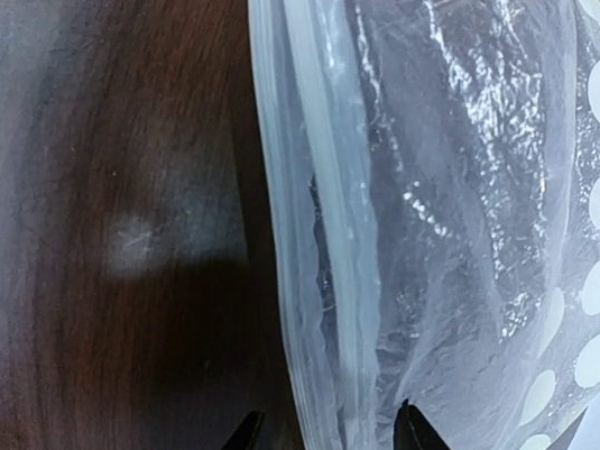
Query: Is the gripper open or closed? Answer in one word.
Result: Open
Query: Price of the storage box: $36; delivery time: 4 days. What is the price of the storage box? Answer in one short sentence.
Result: The storage box costs $36.
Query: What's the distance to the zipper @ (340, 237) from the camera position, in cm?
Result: 10.7 cm
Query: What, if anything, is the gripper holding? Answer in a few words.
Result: Nothing that can be seen
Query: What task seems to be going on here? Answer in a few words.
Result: Perhaps opening or closing a plastic bag
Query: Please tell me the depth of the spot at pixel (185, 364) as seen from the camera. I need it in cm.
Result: 9.9 cm
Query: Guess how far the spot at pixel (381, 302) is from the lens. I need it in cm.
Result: 11.4 cm
